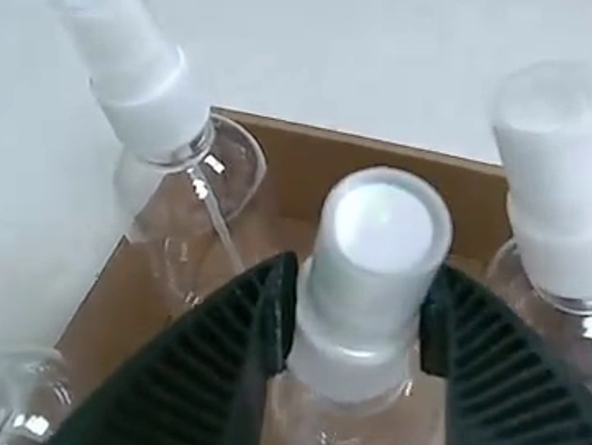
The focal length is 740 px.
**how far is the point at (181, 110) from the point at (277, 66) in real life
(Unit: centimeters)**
I'd say 18.8 cm.

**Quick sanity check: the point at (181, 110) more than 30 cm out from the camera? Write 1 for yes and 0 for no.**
0

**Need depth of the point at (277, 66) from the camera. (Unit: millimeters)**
It's roughly 354 mm from the lens.

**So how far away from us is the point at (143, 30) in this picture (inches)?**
6.2 in, roughly.

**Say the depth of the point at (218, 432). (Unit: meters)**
Maybe 0.095 m.

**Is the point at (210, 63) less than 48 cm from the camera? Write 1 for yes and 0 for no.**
1

